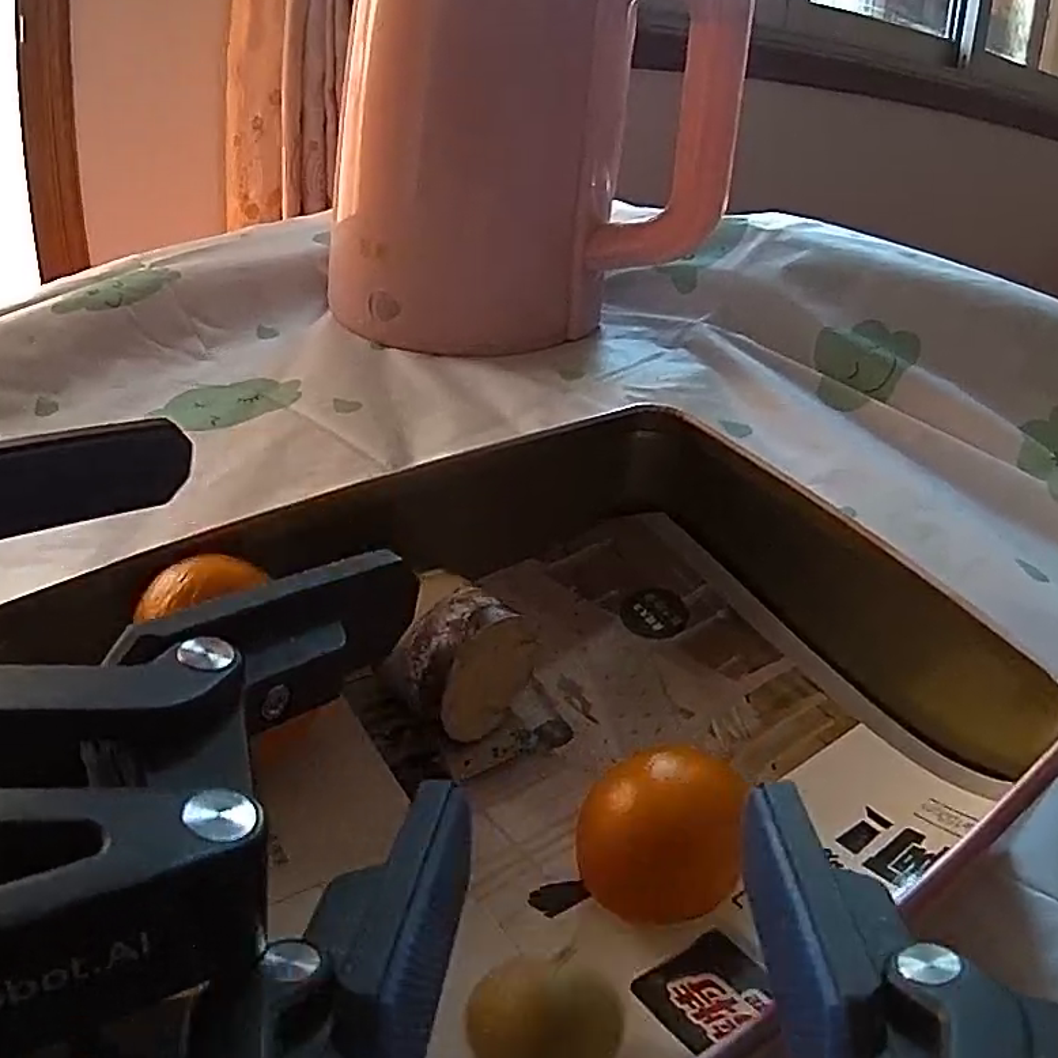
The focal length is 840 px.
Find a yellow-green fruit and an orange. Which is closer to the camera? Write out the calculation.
Yellow-green fruit: pixel (540, 1021), depth ≈ 12.3 cm
Orange: pixel (661, 813), depth ≈ 14.5 cm
Compare the depths: 12.3 < 14.5
Answer: yellow-green fruit
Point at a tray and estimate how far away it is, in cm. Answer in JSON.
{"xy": [797, 647], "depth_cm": 22.1}
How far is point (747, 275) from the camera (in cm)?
37.8
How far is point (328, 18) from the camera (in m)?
0.709
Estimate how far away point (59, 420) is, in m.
0.292
